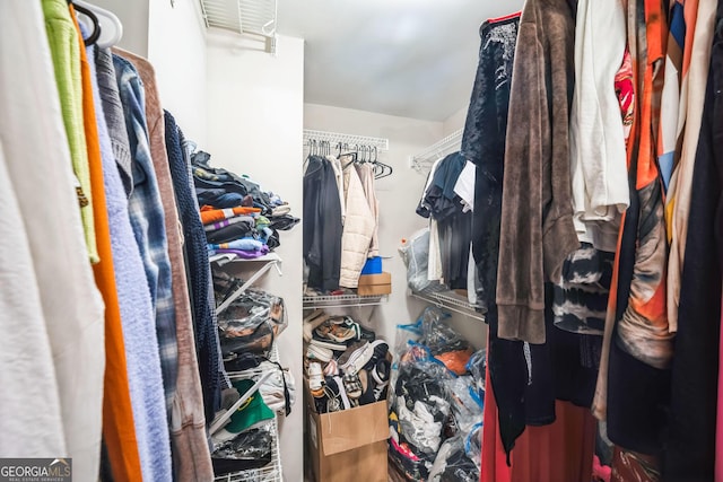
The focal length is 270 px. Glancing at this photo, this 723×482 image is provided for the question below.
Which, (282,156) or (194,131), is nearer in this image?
(194,131)

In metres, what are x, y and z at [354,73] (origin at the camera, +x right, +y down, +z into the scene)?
(-0.04, -0.98, 1.60)

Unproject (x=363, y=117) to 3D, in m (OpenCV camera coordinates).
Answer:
(0.01, -0.91, 2.02)

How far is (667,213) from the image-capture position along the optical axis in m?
0.41

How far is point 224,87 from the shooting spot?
1.26m

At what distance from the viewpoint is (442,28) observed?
1272mm

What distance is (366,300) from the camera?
1.91 m

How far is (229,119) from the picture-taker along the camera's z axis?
1274 millimetres

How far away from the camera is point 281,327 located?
101 centimetres

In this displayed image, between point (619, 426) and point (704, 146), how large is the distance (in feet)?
1.36

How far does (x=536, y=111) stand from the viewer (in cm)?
52

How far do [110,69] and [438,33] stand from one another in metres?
1.38

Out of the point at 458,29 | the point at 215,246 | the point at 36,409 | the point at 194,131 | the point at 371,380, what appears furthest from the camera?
the point at 371,380

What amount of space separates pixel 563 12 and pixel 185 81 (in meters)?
1.07

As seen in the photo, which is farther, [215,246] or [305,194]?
[305,194]

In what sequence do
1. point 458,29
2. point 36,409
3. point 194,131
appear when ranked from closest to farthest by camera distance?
point 36,409 < point 194,131 < point 458,29

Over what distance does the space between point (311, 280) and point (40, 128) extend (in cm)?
139

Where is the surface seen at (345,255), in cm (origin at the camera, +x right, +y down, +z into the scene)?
(-9, 8, 153)

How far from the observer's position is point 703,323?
0.36 m

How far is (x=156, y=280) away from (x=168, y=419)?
0.74 ft

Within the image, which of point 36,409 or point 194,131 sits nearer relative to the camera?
point 36,409

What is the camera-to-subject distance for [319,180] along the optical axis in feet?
5.19

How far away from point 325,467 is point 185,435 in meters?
1.31
